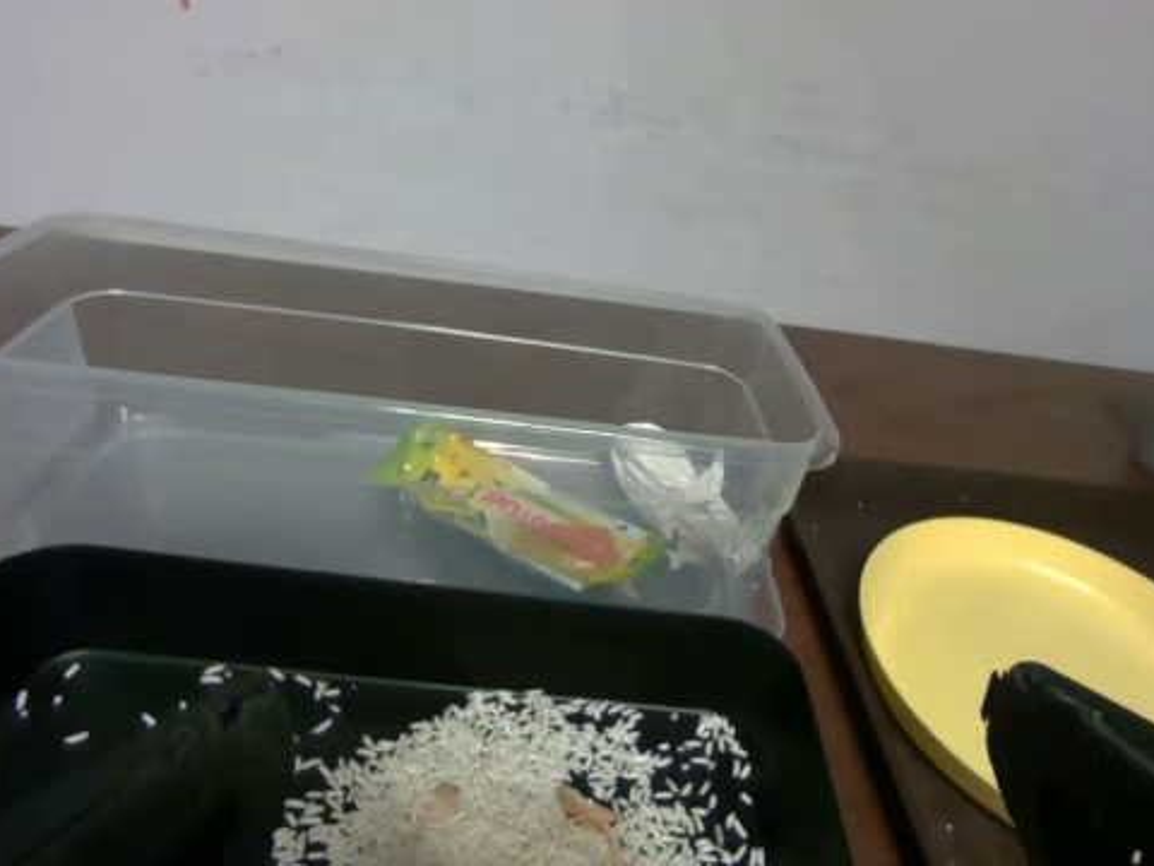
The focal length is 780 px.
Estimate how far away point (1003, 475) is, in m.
0.472
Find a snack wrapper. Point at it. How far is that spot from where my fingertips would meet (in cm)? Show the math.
Where the fingertips would meet: pixel (625, 710), depth ~ 9.5 cm
Snack wrapper: pixel (470, 489), depth ~ 26.9 cm
Forward = object depth - fingertip depth = 26.9 - 9.5 = 17.4 cm
Right of the fingertips ~ -5.5 cm
Down from the fingertips ~ -1.5 cm
Total distance = sqrt(forward**2 + right**2 + down**2) = sqrt(17.4**2 + (-5.5)**2 + (-1.5)**2) = 18.3 cm
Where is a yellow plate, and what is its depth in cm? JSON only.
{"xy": [989, 592], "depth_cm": 38.2}
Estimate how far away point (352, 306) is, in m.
0.356
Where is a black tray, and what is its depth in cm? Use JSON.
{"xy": [63, 604], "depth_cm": 25.7}
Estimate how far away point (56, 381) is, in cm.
22.9
